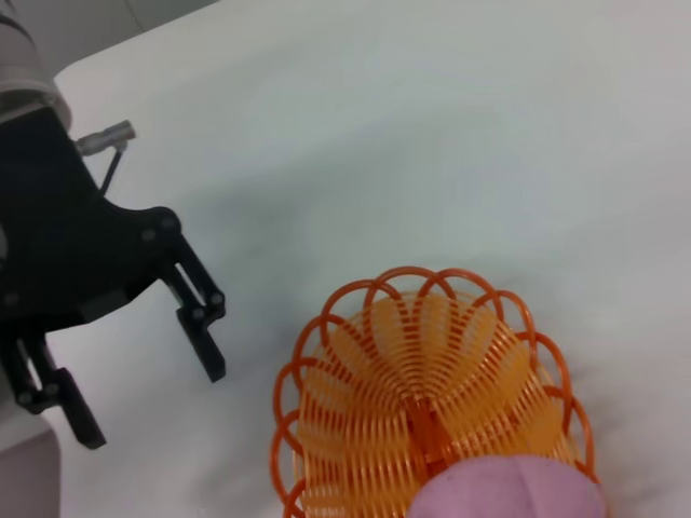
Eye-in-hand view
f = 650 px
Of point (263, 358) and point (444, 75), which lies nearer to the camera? Point (263, 358)
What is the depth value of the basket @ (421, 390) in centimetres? 30.4 centimeters
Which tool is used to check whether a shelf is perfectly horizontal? A spirit level
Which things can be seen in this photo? A black robot gripper, an orange woven basket, a pink rounded object and a pale surface.
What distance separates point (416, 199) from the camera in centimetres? 40.2 centimeters
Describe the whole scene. A black two-fingered gripper reaches in from the left over a pale, plain surface. Near the bottom is an orange woven basket with a looped rim, and a smooth pink object partly covers it at the lower edge of the photo.
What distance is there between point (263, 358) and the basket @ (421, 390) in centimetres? 9.6 centimeters
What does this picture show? It shows a black gripper beside an orange woven basket on a pale surface, with a pink object at the bottom edge.
